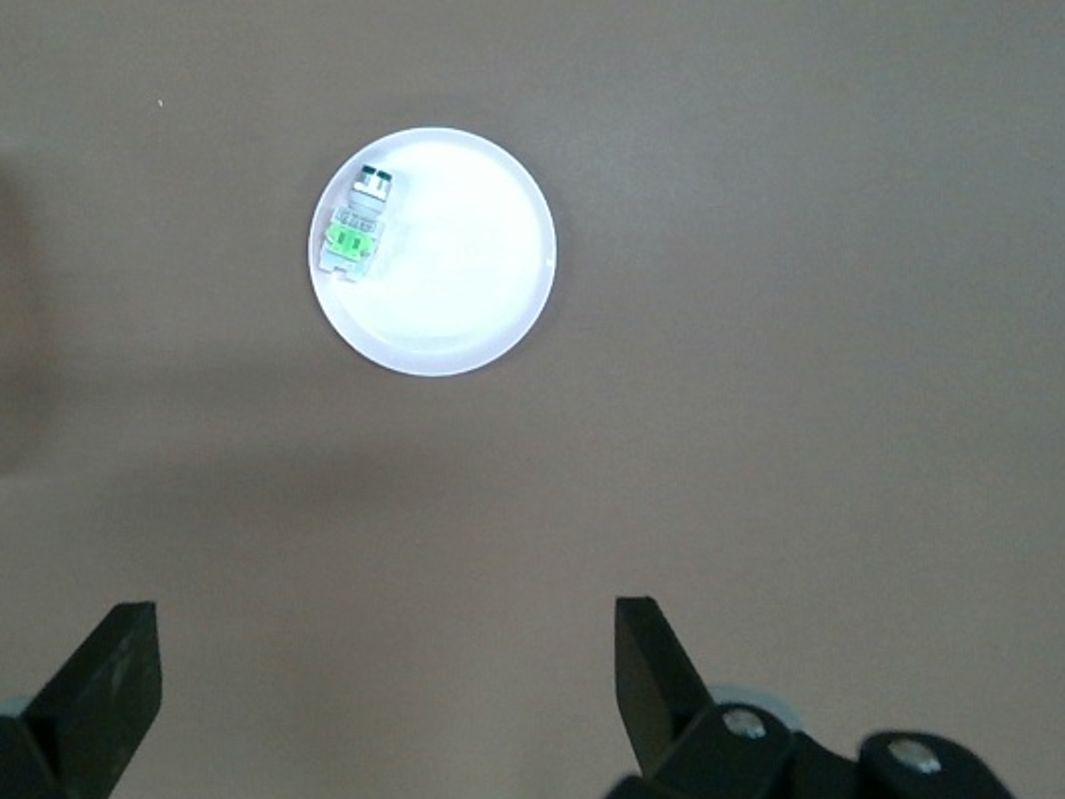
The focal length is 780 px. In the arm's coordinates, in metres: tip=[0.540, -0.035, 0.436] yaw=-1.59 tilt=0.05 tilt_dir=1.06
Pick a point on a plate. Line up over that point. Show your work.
Plate: at (459, 279)
Spot straight below the gripper: (444, 358)
Gap right in the image ≈ 0.012 m
Gap up in the image ≈ 0.059 m
Image right, in the arm's axes = (cos(yaw), sin(yaw)) = (cos(-1.59), sin(-1.59)) = (-0.019, -1.000)
Image up, in the arm's axes = (-sin(yaw), cos(yaw)) = (1.000, -0.019)
Move = gap right * image right + gap up * image up = 0.012 * (-0.019, -1.000) + 0.059 * (1.000, -0.019) = (0.059, -0.013) m
New position = tip + move = (0.540, -0.035) + (0.059, -0.013) = (0.599, -0.048) m
Length of the move = sqrt(0.059^2 + (-0.013)^2) = 0.060 m
Lined up to begin with (within 0.02 m)? 0.060 >= 0.02, so no
